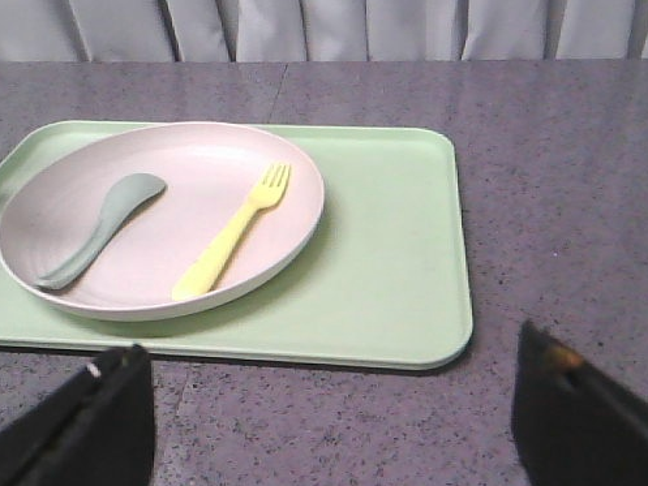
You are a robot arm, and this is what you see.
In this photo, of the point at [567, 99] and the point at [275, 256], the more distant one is the point at [567, 99].
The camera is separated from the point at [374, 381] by 0.363 m.
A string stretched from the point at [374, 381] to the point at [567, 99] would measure 0.397 m.
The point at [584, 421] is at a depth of 0.090 m.
